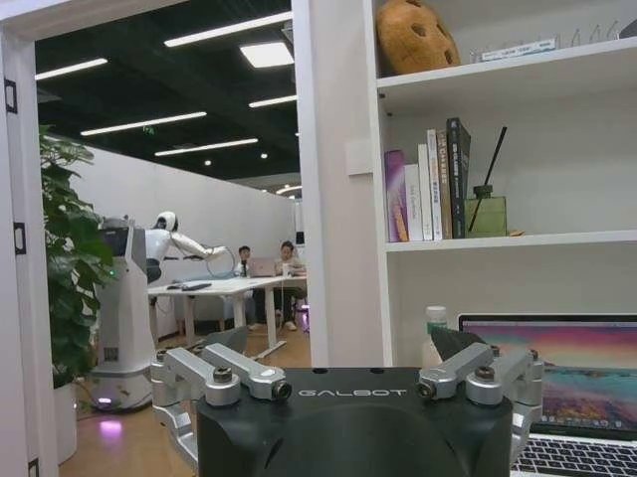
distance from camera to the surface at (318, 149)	111.1 cm
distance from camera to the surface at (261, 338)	452.3 cm
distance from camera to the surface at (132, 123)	688.1 cm
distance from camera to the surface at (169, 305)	446.7 cm
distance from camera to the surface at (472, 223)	87.4 cm
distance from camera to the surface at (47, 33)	149.5 cm
